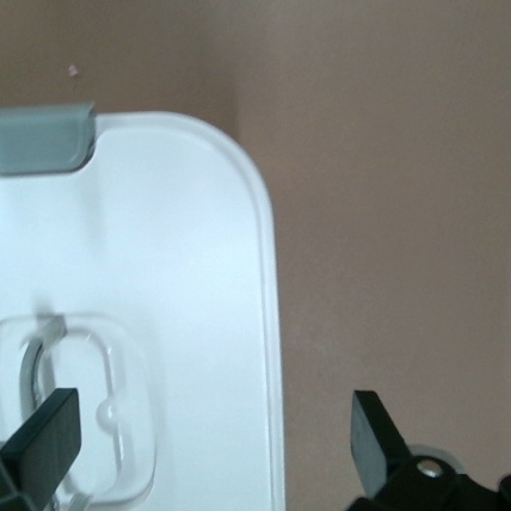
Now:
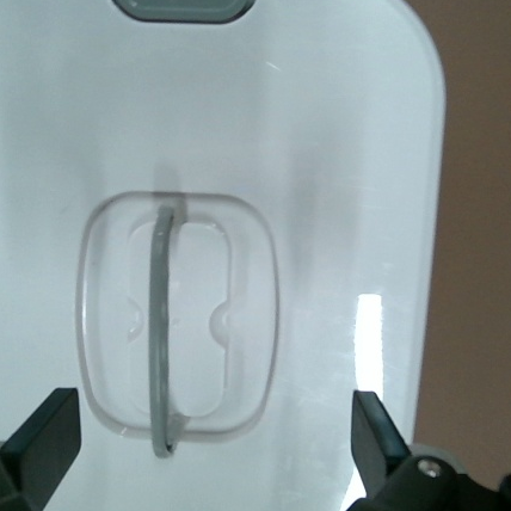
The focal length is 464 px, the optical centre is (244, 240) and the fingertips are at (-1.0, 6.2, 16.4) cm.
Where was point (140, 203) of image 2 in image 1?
[24, 324]
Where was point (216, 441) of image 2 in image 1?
out of view
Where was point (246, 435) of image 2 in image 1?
[143, 503]
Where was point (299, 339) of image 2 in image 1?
[175, 421]
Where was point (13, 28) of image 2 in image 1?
out of view
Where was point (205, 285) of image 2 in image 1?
[88, 386]
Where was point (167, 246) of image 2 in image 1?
[51, 356]
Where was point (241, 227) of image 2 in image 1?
[113, 335]
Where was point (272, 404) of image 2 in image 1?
[161, 475]
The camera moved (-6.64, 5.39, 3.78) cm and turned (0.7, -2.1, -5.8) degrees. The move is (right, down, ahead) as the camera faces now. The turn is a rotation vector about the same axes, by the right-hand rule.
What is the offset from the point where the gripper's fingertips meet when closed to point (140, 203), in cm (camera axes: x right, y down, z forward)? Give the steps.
In image 1: (24, 324)
Lens distortion: small
Corrected for the turn = (24, 324) rotated by (-0.7, 2.1, 5.8) degrees = (37, 307)
Parallax in y = 307 - 203 = 104 px
Pixels from centre = 307 - 240 = 67 px
Depth = (focal length * move down - pixels from centre * move ahead) / parallax = (464 * 5.39 - 67 * 3.78) / 104 = (2500.96 - 253.26) / 104 = 2247.7 / 104 = 21.6 cm
Right of the camera = (x - centre x) * depth / focal length = (140 - 244) * 21.6 / 464 = -4.8 cm
Down from the camera = (y - centre y) * depth / focal length = (203 - 240) * 21.6 / 464 = -1.7 cm
From the fingertips = (right, down, depth) - fingertips = (-4.8, -1.7, 21.6) - (-1.0, 6.2, 16.4) = (-3.8, -7.9, 5.2) cm
Would closing now pinch that exact spot? no
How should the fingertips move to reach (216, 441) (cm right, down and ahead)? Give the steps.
In image 1: out of view, so can't triangulate
Depth: about 23.8 cm
Right of the camera = (x - centre x) * depth / focal length = (216 - 244) * 23.8 / 464 = -1.4 cm
Down from the camera = (y - centre y) * depth / focal length = (441 - 240) * 23.8 / 464 = 10.3 cm
From the fingertips = (right, down, depth) - fingertips = (-1.4, 10.3, 23.8) - (-1.0, 6.2, 16.4) = (-0.4, 4.1, 7.4) cm
Would closing now pinch that exact spot? no
